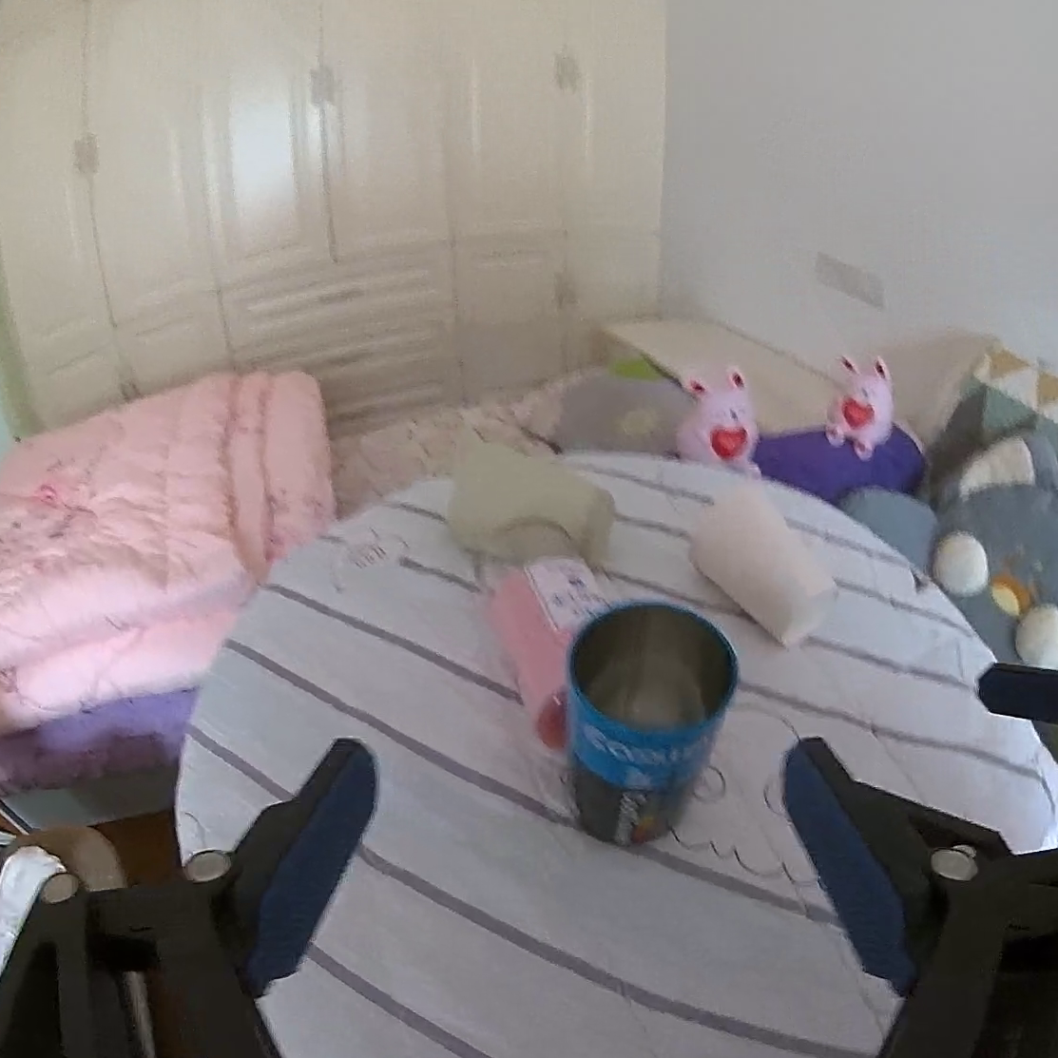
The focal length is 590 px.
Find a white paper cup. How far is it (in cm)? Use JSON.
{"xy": [743, 546], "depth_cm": 36.4}
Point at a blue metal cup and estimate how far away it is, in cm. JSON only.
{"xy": [648, 670], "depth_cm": 25.0}
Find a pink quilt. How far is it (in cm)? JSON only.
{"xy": [121, 537], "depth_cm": 72.7}
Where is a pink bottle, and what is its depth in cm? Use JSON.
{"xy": [538, 605], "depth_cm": 30.8}
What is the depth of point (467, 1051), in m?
0.183
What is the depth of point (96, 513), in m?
0.778
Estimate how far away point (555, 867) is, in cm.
25.5
